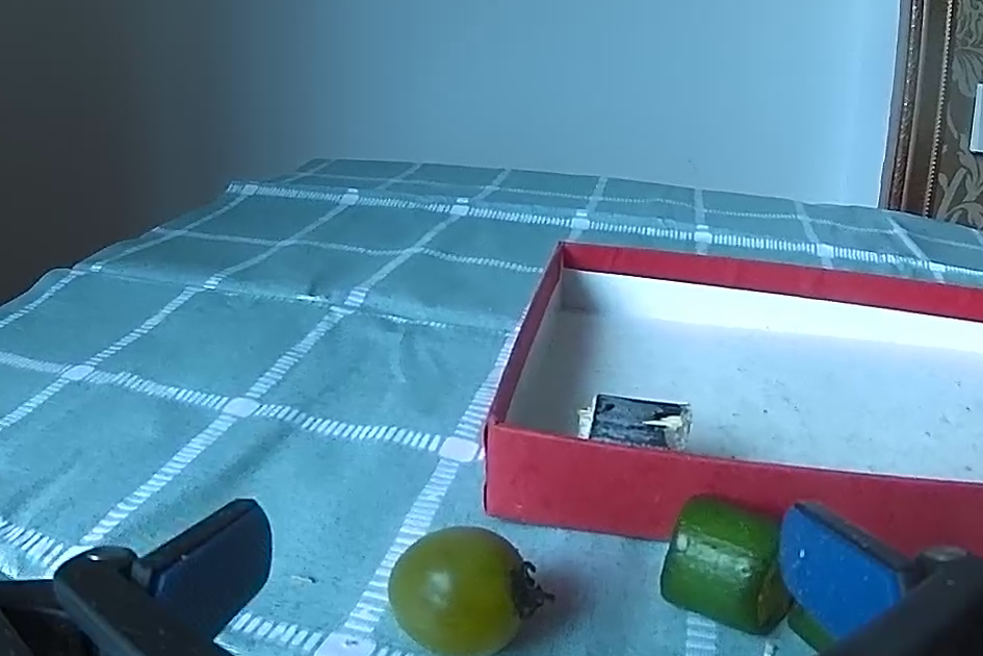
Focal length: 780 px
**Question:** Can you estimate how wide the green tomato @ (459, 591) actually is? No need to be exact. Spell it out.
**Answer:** Three centimetres.

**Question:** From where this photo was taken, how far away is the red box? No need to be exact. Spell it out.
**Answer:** Thirty-three centimetres.

